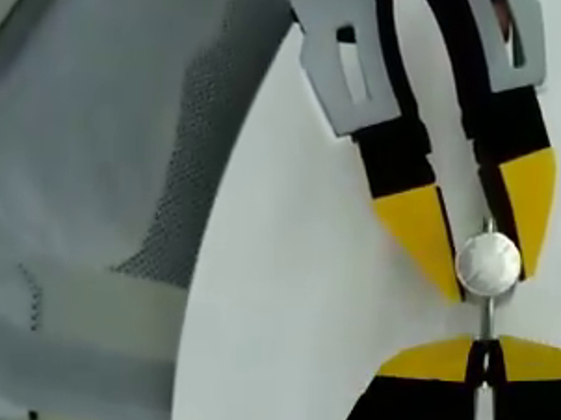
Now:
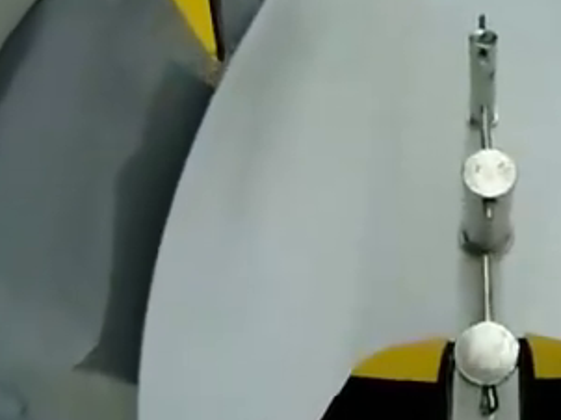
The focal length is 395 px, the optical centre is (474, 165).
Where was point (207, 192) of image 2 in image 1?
[296, 101]
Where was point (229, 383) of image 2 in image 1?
[300, 312]
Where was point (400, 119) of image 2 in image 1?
hidden
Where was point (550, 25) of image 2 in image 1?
out of view
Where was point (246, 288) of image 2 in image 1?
[334, 212]
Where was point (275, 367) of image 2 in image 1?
[358, 300]
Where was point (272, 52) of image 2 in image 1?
out of view
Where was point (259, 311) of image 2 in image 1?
[347, 238]
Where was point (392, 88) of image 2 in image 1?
hidden
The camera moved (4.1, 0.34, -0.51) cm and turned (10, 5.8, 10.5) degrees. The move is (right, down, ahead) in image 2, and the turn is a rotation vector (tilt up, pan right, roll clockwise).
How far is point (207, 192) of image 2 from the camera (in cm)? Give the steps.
Same point in image 1: (296, 101)
Lens distortion: too large to triangulate
Depth ~ 20.6 cm
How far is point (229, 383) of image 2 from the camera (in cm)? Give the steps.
Same point in image 1: (300, 312)
Lens distortion: too large to triangulate
Depth ~ 14.8 cm
